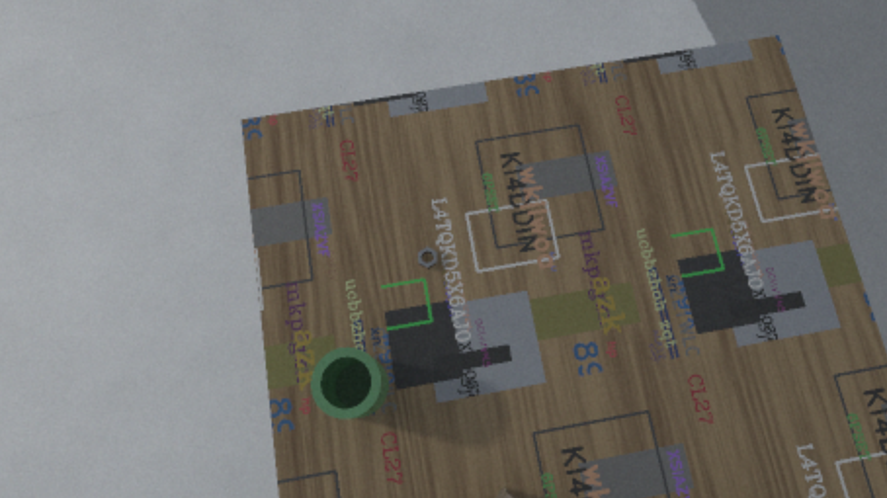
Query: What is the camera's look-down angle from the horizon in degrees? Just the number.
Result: 77
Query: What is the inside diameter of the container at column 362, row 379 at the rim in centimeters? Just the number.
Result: 2.3
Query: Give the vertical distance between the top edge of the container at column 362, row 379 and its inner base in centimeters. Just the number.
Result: 4.0
